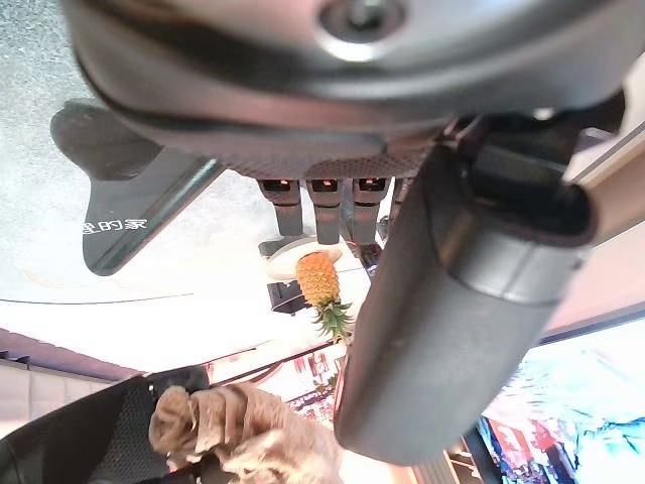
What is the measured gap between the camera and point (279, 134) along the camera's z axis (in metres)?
0.063

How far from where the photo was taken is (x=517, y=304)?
5.6cm

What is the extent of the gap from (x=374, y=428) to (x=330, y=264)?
25.06 inches

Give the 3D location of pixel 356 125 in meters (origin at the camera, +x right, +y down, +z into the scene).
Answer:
(0.004, -0.025, 0.060)

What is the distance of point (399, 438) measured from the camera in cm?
8.7

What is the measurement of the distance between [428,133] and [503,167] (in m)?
0.017

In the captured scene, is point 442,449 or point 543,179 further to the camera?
point 442,449

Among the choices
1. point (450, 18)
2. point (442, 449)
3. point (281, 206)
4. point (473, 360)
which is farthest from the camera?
point (281, 206)

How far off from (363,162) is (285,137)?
2.7cm

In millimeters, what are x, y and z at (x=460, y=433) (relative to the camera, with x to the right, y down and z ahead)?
(33, 49, 83)

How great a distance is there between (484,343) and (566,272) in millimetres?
20

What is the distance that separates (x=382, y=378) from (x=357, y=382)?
12 millimetres

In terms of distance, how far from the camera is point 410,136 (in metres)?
0.066

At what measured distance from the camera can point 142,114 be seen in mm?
60

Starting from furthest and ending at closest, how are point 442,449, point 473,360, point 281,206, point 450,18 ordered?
point 281,206 > point 442,449 > point 473,360 > point 450,18

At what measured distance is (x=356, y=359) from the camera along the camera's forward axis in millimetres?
90

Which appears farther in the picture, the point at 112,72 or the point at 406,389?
the point at 406,389

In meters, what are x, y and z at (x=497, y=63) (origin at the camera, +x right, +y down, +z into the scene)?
(0.022, -0.027, 0.042)

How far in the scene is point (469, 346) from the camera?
2.56 inches

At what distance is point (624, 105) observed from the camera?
0.176 ft

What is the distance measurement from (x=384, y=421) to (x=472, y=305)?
4.7 centimetres

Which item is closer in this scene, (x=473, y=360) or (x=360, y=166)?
(x=473, y=360)

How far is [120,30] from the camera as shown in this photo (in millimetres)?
45
